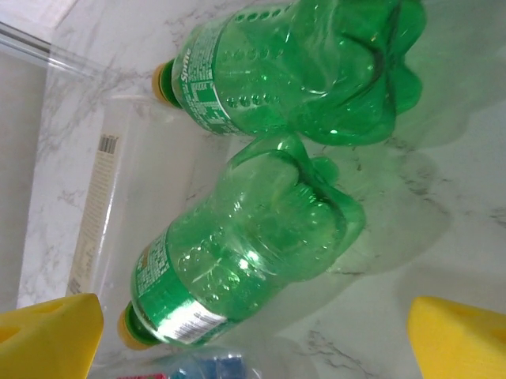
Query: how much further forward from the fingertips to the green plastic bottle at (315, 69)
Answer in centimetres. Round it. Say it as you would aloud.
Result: four centimetres
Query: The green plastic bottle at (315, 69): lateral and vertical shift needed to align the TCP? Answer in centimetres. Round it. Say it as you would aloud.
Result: two centimetres right, seven centimetres up
